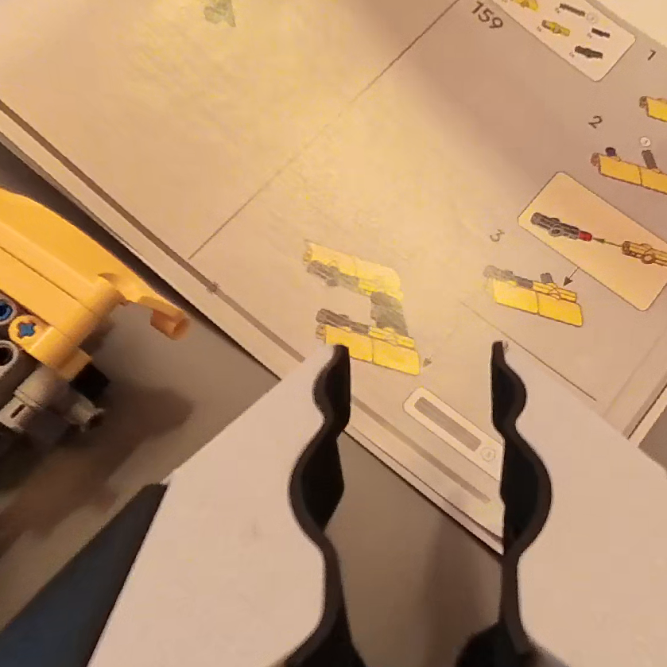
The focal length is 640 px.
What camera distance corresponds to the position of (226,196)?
222 millimetres

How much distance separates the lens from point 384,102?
9.31 inches

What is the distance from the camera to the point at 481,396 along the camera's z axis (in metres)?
0.194

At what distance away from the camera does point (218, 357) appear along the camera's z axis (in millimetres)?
206

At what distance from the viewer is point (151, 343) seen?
20.9 centimetres

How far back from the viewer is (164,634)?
7.2cm

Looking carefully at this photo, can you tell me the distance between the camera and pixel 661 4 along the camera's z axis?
0.838ft

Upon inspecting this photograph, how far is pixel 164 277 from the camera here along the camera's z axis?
212 mm

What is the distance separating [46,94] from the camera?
22.2 cm
